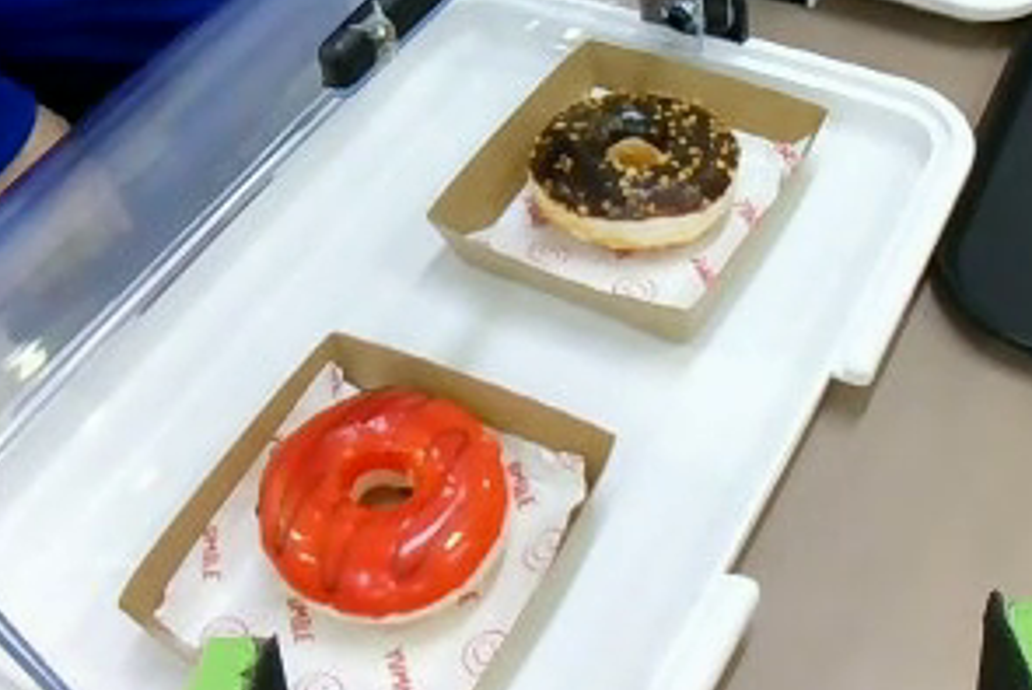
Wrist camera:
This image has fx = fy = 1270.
Measure the width of the donut located at (386, 492) from the image. In millimeters, please. Measured across, the donut located at (386, 492) comes to 90 millimetres.
